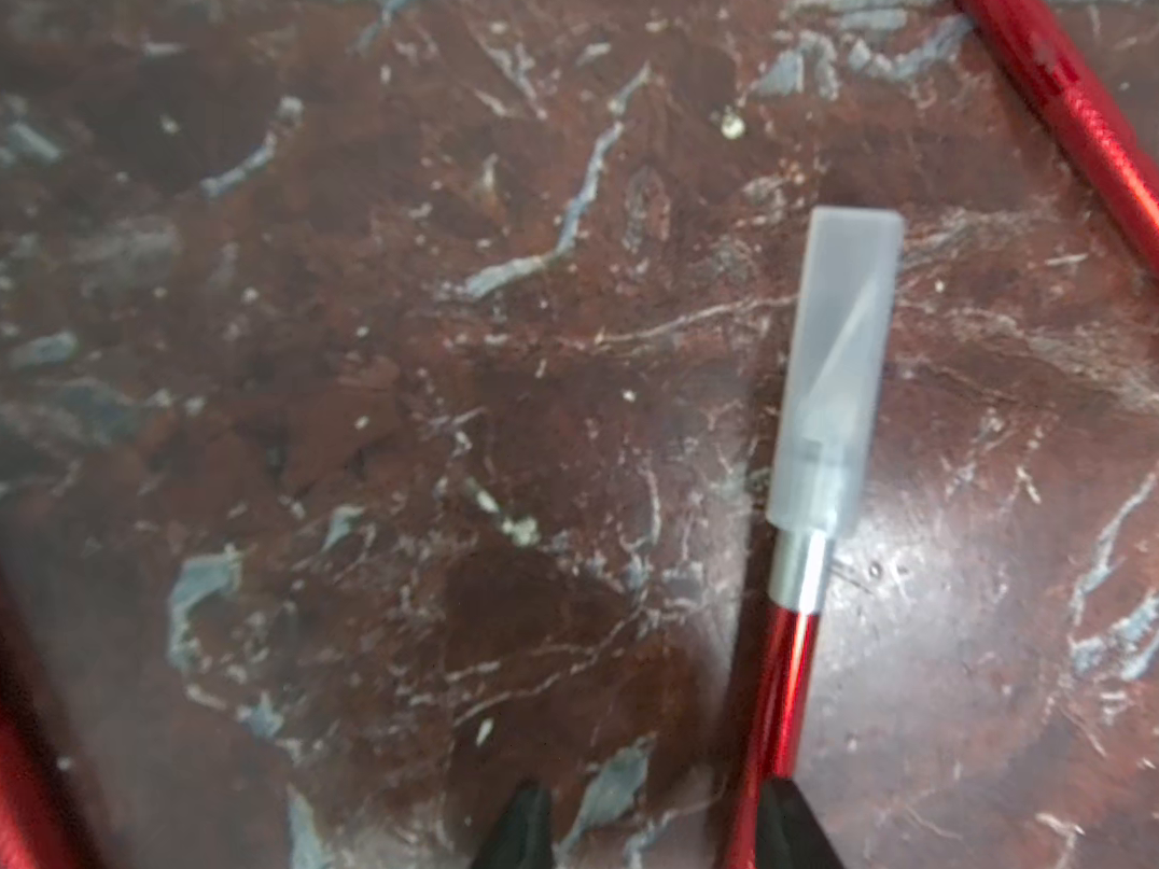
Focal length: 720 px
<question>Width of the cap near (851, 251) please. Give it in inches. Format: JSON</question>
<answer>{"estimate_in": 0.5}</answer>
